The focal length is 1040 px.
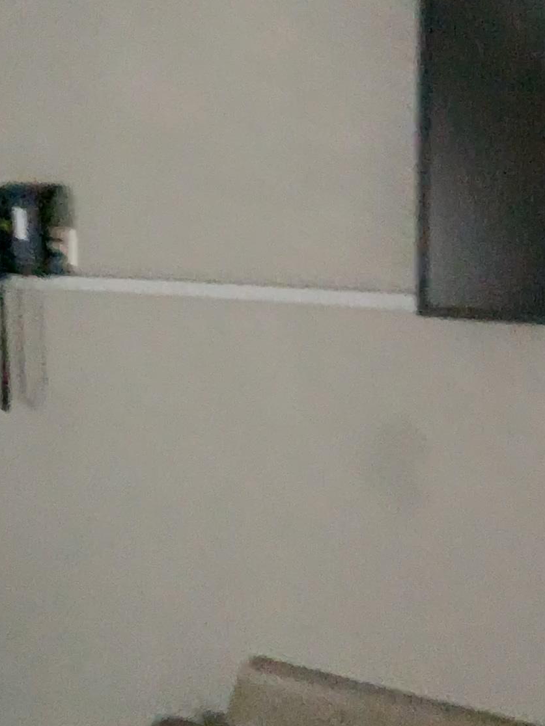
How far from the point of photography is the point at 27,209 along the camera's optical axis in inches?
94.8

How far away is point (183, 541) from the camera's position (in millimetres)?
2423

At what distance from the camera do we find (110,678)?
260 cm

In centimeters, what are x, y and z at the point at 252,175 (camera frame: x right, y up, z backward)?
(-4, 39, -217)

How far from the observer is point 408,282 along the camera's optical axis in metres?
2.00

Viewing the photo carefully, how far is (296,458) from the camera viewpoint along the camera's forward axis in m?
2.23

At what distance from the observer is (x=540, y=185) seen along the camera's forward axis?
177cm

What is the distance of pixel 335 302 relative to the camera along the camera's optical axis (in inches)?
82.8

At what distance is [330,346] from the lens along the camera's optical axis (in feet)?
7.01

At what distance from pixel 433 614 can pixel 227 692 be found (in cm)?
56

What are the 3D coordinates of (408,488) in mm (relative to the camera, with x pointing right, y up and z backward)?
(272, -248, -2097)

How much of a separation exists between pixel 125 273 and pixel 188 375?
0.92ft

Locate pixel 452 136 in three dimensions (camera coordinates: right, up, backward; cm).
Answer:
(32, 41, -182)

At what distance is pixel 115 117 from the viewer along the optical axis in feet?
7.65
